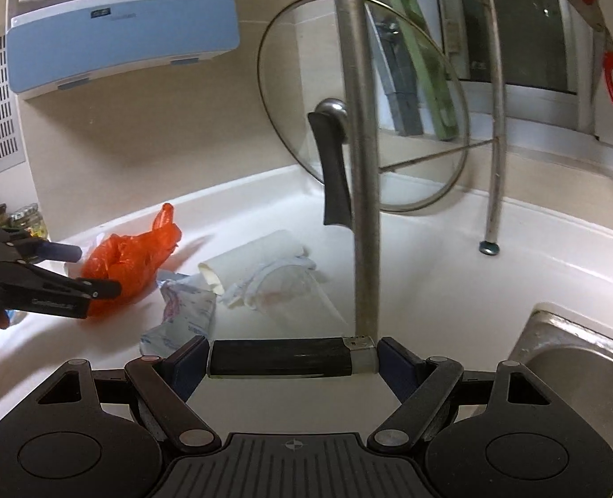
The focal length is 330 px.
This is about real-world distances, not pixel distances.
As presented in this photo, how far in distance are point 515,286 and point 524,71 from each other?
1.243 ft

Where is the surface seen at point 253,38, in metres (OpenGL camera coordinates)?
(-0.084, 0.351, -0.468)

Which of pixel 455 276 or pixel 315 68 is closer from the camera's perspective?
pixel 455 276

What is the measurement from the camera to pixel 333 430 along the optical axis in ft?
0.601

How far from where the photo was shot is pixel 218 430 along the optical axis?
0.184 meters

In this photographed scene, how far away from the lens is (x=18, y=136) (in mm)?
425

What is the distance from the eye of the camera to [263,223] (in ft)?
1.663

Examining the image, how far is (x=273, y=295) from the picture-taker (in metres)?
0.302

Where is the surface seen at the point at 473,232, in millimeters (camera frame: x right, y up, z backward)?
(225, 23, -409)

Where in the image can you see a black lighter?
[290, 358]

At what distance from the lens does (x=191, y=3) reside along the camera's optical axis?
0.324 metres

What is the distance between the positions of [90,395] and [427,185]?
1.535ft

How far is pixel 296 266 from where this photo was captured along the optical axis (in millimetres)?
308

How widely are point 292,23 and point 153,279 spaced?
49.5 cm

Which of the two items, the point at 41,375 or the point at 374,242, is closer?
the point at 374,242

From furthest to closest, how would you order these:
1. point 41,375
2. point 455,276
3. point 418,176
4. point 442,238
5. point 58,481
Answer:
point 418,176
point 442,238
point 455,276
point 41,375
point 58,481

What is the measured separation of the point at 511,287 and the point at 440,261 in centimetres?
9.1

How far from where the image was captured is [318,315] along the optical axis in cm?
29.0
